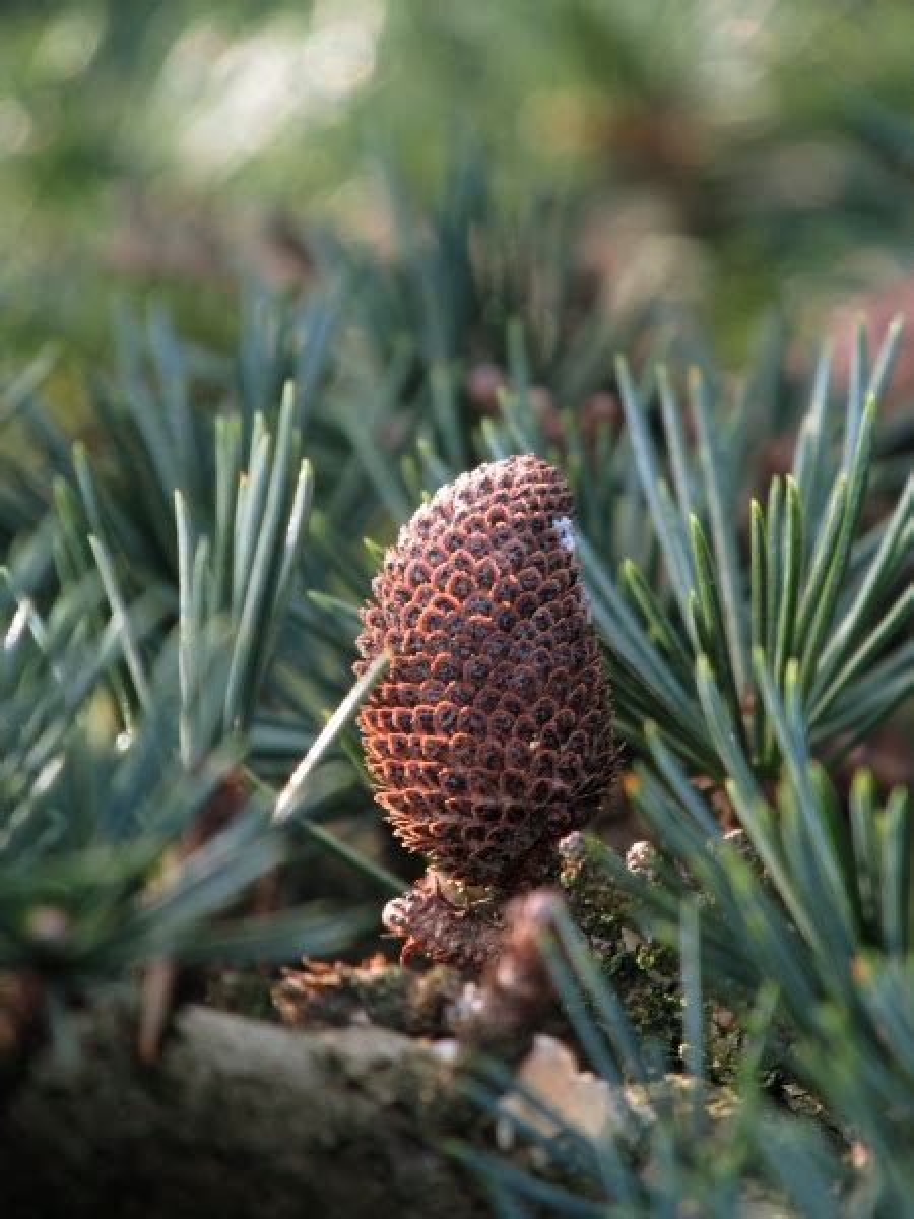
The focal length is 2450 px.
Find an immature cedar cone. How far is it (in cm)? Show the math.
Position in the image: (486, 681)
Edge pixels: (486, 466), (490, 888)
Size in pixels = √((490 - 486)² + (888 - 466)²) = 422 px
Actual size ≈ 2.8 cm
Distance from the camera = focal length × actual size / size in pixels = 2450 × 2.8 / 422 = 16.3 cm
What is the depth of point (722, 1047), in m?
0.16
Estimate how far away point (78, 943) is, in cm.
13.5
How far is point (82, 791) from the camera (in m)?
0.14
